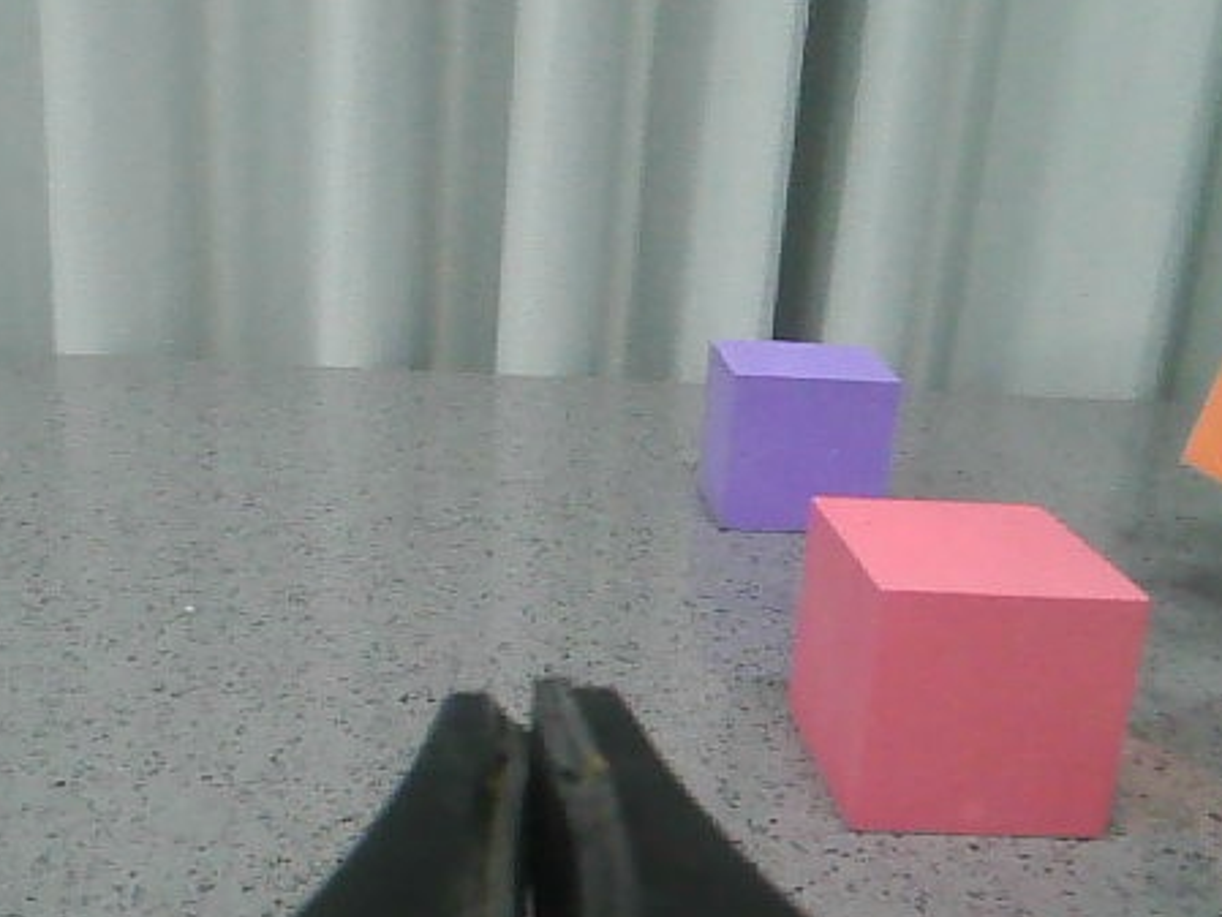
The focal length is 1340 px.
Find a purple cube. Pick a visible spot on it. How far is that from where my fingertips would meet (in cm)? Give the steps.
Where the fingertips would meet: at (519, 862), depth ≈ 11.6 cm
Purple cube: at (798, 412), depth ≈ 47.7 cm
Ahead = object depth - fingertip depth = 47.7 - 11.6 = 36.1 cm
Right of the fingertips ≈ 9.8 cm
Down from the fingertips ≈ -5.8 cm
Total distance = sqrt(ahead^2 + right^2 + down^2) = sqrt(36.1^2 + 9.8^2 + (-5.8)^2) = 37.9 cm
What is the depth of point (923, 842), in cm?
30.7
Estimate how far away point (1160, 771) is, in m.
0.344
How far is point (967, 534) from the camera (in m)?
0.325
